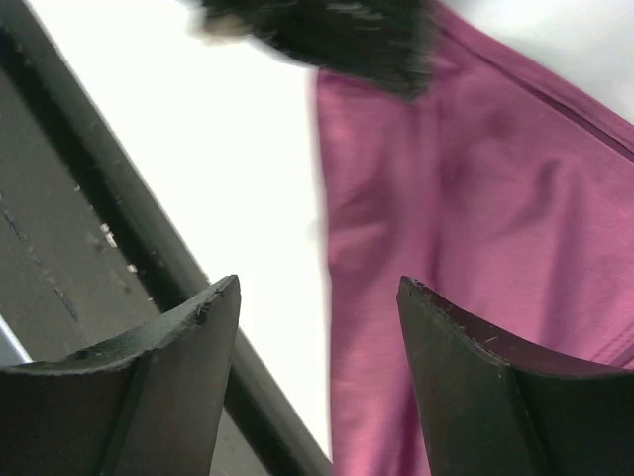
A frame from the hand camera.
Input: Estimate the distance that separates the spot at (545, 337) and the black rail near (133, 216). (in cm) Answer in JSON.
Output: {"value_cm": 24.2}
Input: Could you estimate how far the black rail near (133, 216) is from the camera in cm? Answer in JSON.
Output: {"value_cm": 24.6}
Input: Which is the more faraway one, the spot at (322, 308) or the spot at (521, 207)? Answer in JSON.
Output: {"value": "spot at (322, 308)"}
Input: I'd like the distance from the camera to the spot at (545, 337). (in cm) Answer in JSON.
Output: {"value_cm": 18.8}
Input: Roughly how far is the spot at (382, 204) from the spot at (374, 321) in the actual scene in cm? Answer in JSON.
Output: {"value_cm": 6.5}
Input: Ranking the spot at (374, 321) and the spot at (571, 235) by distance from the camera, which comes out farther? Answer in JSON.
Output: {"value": "spot at (374, 321)"}
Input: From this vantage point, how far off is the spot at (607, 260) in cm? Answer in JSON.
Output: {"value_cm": 17.4}
